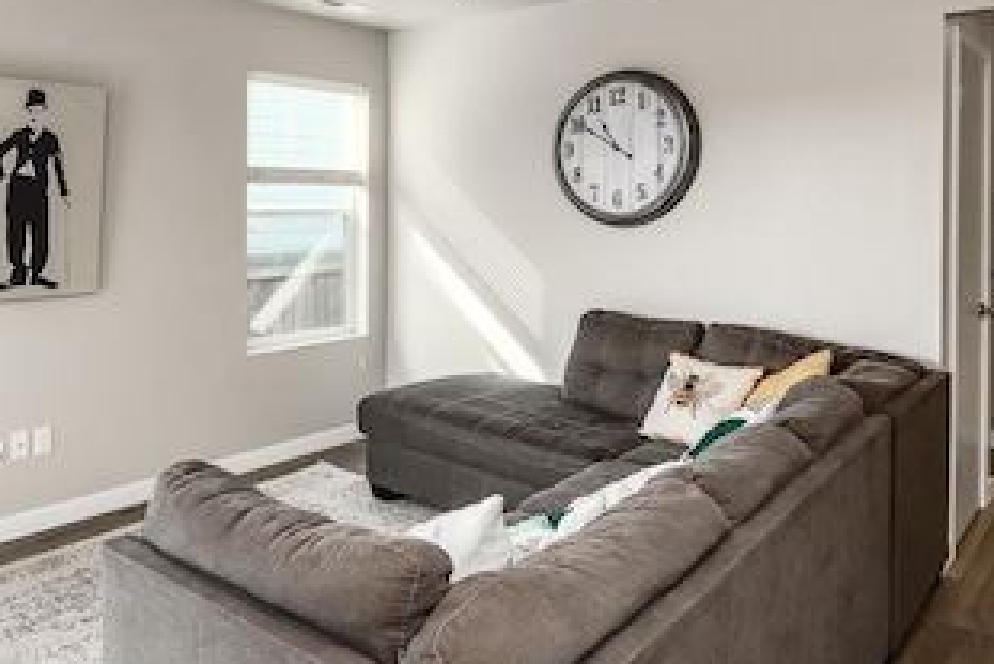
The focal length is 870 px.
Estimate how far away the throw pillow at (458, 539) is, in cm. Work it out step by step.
Endpoints: (406, 534), (503, 499)
Physical size ≈ 19.8 cm
Size in the image = √((503 − 406)² + (534 − 499)²) = 103 px
Distance from the camera = focal length × physical size ÷ size in the image = 870 × 19.8 ÷ 103 = 167.2 cm
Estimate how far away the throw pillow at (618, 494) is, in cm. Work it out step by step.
Endpoints: (547, 544), (685, 456)
Physical size ≈ 37.6 cm
Size in the image = √((685 − 547)² + (544 − 456)²) = 164 px
Distance from the camera = focal length × physical size ÷ size in the image = 870 × 37.6 ÷ 164 = 199.5 cm
